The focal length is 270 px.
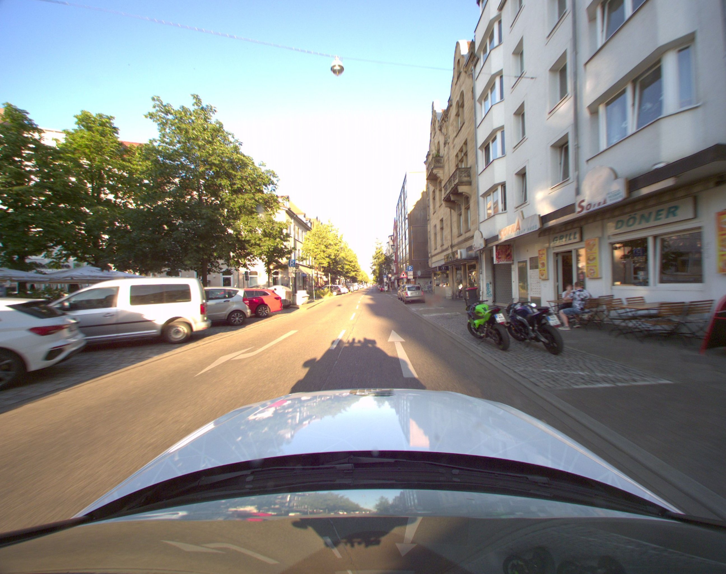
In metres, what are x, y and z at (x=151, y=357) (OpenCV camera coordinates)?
(-4.85, 1.59, 6.10)

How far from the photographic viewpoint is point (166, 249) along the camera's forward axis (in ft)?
39.3

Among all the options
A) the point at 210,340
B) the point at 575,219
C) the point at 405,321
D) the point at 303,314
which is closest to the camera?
the point at 210,340

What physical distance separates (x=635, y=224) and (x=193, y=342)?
12.3 metres

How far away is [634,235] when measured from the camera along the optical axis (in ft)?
23.6

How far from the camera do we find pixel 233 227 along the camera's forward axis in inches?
530

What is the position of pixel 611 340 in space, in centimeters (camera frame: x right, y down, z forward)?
(558, 125, 623)

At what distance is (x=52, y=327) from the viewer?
4.56 meters

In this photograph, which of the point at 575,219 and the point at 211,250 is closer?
the point at 575,219

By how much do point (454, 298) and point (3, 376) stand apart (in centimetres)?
2303

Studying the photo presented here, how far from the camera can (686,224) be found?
19.7 ft

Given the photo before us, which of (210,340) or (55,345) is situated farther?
(210,340)

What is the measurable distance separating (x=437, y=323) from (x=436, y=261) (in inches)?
752

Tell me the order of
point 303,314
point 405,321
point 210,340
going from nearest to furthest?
1. point 210,340
2. point 405,321
3. point 303,314

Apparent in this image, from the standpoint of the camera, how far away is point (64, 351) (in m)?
4.56

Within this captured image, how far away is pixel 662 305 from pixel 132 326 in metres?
12.0

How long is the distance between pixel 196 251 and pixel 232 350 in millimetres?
8927

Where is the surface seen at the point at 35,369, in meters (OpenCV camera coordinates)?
(-5.25, 1.31, 4.28)

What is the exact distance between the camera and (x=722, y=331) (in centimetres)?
485

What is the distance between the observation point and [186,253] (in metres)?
13.3

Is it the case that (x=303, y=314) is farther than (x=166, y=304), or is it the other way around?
(x=303, y=314)

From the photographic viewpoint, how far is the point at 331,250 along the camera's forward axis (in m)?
41.4

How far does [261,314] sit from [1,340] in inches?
387
